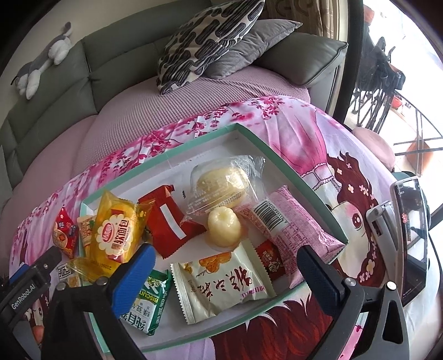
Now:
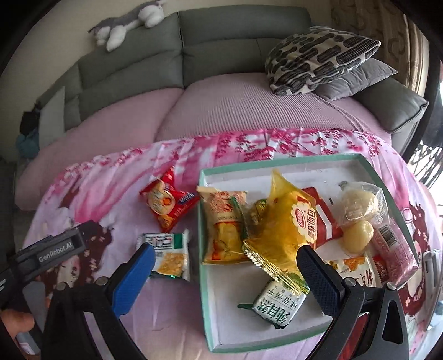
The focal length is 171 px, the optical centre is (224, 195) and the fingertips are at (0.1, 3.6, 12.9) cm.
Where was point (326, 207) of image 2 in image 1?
[174, 203]
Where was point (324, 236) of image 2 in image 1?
[176, 237]
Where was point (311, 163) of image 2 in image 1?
[173, 157]
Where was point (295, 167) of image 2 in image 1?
[158, 167]
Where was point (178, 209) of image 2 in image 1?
[72, 241]
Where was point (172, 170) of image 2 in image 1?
[62, 210]
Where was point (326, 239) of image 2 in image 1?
[181, 240]
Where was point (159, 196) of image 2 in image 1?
[55, 235]
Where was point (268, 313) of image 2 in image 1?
[129, 320]
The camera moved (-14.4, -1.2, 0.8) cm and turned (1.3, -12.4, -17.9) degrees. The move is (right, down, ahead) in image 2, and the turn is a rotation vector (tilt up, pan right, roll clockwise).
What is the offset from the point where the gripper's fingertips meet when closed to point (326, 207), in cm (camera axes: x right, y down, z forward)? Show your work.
Same point in image 1: (174, 203)
Lens distortion: too large to triangulate
Depth ≈ 18.5 cm
Right of the camera ≈ 12.7 cm
Down from the camera ≈ 1.5 cm
Offset = (right, down, depth) - fingertips = (12.7, 1.5, 18.5) - (0.1, 3.6, 12.9) = (12.6, -2.1, 5.6) cm
Between the fingers? no
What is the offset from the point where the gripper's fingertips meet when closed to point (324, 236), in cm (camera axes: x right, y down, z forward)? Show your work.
Same point in image 1: (176, 237)
Lens distortion: too large to triangulate
Depth ≈ 17.0 cm
Right of the camera ≈ 11.6 cm
Down from the camera ≈ 4.8 cm
Offset = (right, down, depth) - fingertips = (11.6, 4.8, 17.0) - (0.1, 3.6, 12.9) = (11.5, 1.2, 4.1) cm
Between the fingers? no
